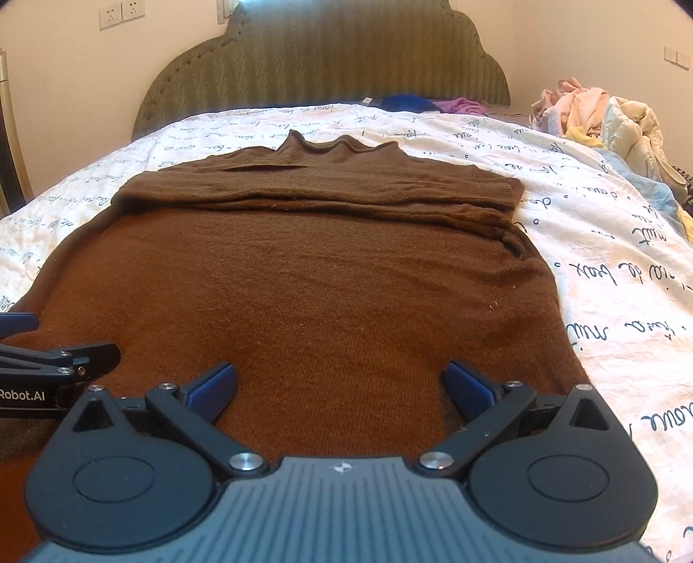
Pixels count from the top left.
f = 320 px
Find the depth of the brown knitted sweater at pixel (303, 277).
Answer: 19.4cm from the camera.
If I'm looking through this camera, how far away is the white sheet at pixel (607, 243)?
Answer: Estimated at 19.7cm.
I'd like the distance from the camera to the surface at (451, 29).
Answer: It's about 125.2cm away.
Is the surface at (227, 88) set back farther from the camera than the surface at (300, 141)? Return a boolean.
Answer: True
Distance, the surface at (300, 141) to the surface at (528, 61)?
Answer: 210.1cm
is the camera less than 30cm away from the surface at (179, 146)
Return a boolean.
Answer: False
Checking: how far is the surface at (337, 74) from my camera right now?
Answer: Somewhere near 114.4cm.
